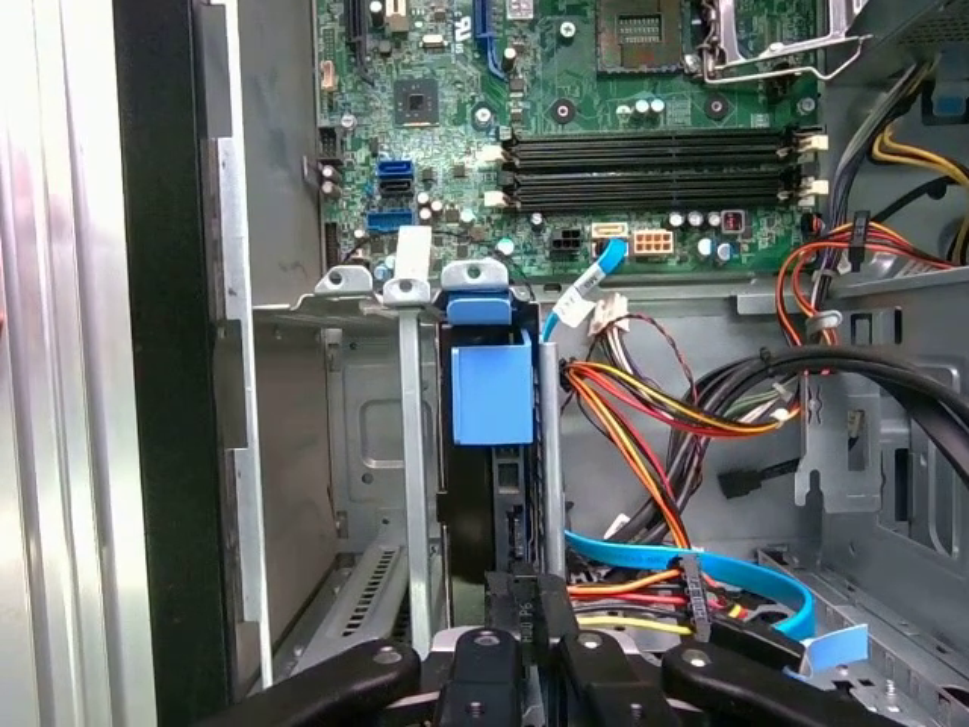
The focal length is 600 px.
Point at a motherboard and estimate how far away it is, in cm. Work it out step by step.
Pixel: (539, 129)
Opposite edges: (320, 142), (803, 134)
Span in pixels = √((803 - 320)² + (142 - 134)²) = 483 px
Physical span ≈ 23.1 cm
Distance = focal length × physical span / span in pixels = 600 × 23.1 / 483 = 28.7 cm
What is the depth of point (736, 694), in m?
0.093
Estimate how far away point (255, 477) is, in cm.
15.1
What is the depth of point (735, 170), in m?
0.290
